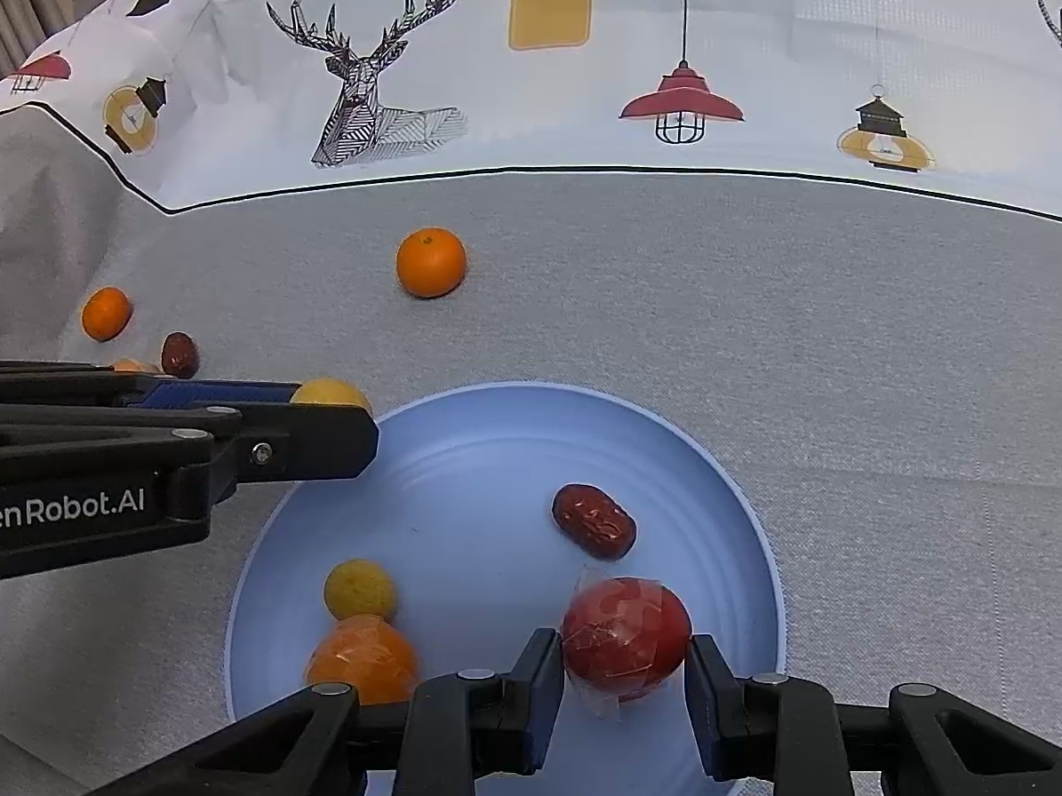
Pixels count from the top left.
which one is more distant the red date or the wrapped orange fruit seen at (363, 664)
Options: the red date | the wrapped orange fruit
the red date
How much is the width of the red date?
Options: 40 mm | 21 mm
21 mm
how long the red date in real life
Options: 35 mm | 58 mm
35 mm
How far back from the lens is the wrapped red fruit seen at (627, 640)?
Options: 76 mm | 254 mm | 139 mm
139 mm
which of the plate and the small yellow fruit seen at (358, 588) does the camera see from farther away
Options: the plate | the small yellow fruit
the plate
